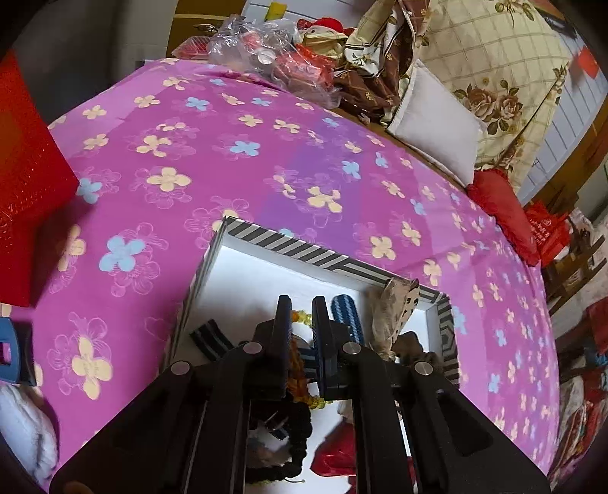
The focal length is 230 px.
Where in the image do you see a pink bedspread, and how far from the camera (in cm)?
(243, 182), 23.7 cm

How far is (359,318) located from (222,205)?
0.161m

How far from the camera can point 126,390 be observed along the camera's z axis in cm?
9.8

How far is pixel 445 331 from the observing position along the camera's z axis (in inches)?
7.36

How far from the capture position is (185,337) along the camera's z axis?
131mm

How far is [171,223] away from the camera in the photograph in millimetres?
179

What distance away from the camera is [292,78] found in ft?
1.658

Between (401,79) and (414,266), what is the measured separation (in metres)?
0.749

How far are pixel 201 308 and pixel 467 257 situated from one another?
41.0 cm

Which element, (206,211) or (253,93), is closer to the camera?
(206,211)

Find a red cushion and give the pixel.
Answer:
(502, 213)

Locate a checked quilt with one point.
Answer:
(505,72)

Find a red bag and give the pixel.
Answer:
(27, 182)

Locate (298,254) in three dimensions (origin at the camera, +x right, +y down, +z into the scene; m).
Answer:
(-0.002, 0.004, 0.181)

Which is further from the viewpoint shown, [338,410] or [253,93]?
[253,93]

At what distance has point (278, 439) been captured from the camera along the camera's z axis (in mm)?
116

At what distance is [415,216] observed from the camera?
0.332m

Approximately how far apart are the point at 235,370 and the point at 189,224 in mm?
153

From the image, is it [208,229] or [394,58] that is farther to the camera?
[394,58]

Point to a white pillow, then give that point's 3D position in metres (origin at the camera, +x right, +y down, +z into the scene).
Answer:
(437, 129), at (0.468, -0.406, 0.625)

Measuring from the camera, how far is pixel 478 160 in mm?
740

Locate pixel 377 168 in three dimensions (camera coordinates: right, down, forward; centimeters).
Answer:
(13.1, -13.7, 37.1)
